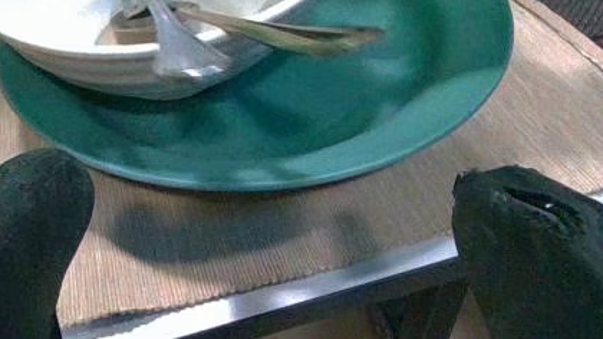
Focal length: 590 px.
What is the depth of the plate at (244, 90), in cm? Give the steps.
True size ≈ 18.8 cm
Edges: (58, 145), (510, 13)
Apparent size = √((510 - 58)² + (145 - 13)²) = 471 px
Depth = focal length · true size / apparent size = 590 · 18.8 / 471 = 23.5 cm
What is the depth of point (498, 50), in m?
0.230
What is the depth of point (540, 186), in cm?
8.4
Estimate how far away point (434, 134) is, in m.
0.200
